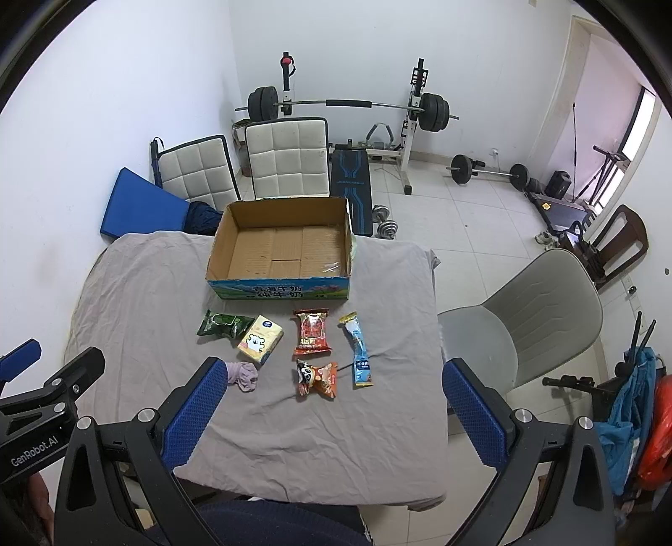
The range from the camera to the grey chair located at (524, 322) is 78 centimetres.
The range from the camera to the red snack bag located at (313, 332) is 56 centimetres.
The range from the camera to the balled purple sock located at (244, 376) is 49 centimetres.
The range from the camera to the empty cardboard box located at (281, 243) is 71 centimetres.
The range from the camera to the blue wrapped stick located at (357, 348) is 55 centimetres.
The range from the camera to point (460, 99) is 164 centimetres.
